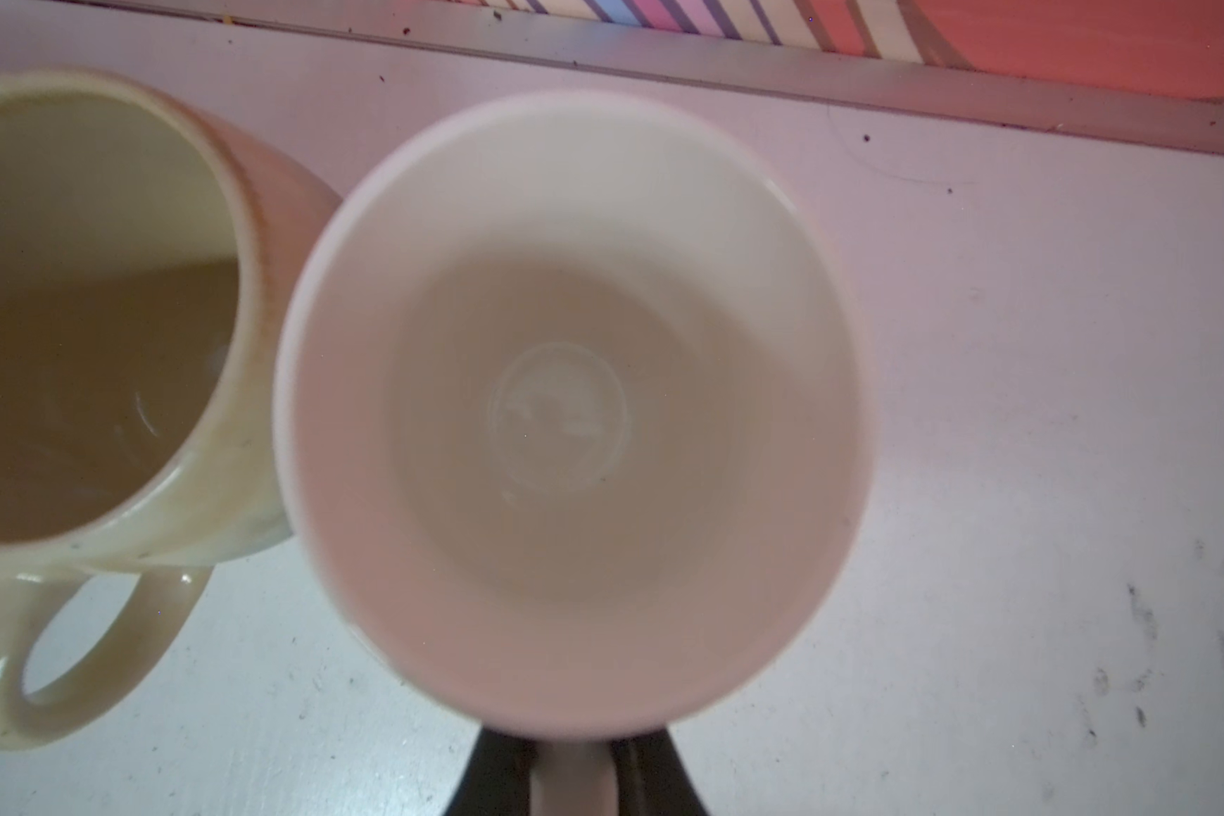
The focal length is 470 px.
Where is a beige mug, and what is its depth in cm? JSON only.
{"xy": [115, 227], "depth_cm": 10.9}
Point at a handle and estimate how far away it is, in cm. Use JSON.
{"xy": [7, 603], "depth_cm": 8.9}
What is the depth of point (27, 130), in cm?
9.3
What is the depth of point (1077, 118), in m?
0.181
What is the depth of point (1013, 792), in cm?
15.0
